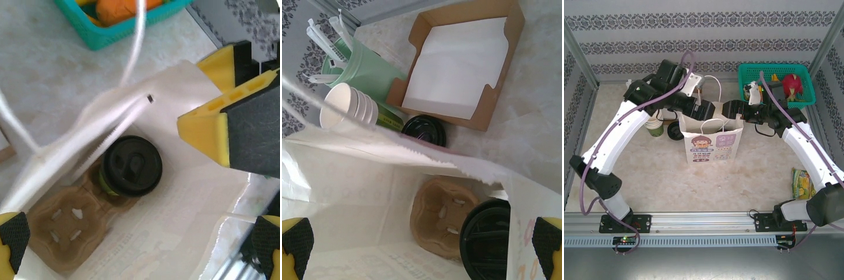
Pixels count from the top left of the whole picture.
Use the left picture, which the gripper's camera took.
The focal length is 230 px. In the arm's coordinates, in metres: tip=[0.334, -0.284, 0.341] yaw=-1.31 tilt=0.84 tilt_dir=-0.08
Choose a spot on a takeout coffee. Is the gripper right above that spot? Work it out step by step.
Takeout coffee: pixel (132, 165)
Spot straight below the gripper: (70, 219)
Gap right in the picture ≈ 0.062 m
Gap up in the picture ≈ 0.073 m
Picture right, in the arm's axes = (cos(yaw), sin(yaw)) = (cos(-1.31), sin(-1.31)) = (0.258, -0.966)
Picture up, in the arm's axes = (-sin(yaw), cos(yaw)) = (0.966, 0.258)
Move = gap right · picture right + gap up · picture up = 0.062 · (0.258, -0.966) + 0.073 · (0.966, 0.258) = (0.087, -0.041) m
Target = tip + move = (0.334, -0.284) + (0.087, -0.041) = (0.421, -0.325) m
Length of the move = √(0.087² + (-0.041)²) = 0.096 m
Lined up (within 0.02 m)? 0.096 ≥ 0.02, so no
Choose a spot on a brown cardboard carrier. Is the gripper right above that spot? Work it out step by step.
Brown cardboard carrier: pixel (67, 228)
Spot straight below the gripper: (70, 219)
Gap right in the picture ≈ -0.003 m
Gap up in the picture ≈ -0.013 m
Picture right, in the arm's axes = (cos(yaw), sin(yaw)) = (cos(-1.31), sin(-1.31)) = (0.258, -0.966)
Picture up, in the arm's axes = (-sin(yaw), cos(yaw)) = (0.966, 0.258)
Move = gap right · picture right + gap up · picture up = -0.003 · (0.258, -0.966) + (-0.013) · (0.966, 0.258) = (-0.013, 0.000) m
Target = tip + move = (0.334, -0.284) + (-0.013, 0.000) = (0.321, -0.284) m
Length of the move = √((-0.013)² + 0.000²) = 0.013 m
Lined up (within 0.02 m)? 0.013 < 0.02, so yes
